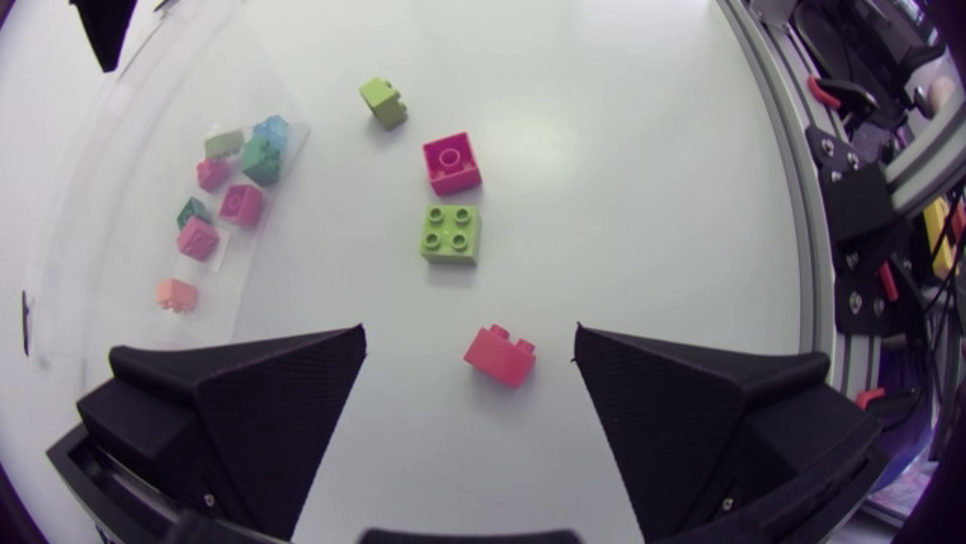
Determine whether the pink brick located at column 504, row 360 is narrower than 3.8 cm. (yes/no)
Yes
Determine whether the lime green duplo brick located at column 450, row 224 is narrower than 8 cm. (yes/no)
Yes
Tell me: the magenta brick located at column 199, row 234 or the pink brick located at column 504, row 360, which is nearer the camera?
The pink brick
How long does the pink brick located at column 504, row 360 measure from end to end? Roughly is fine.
3 cm
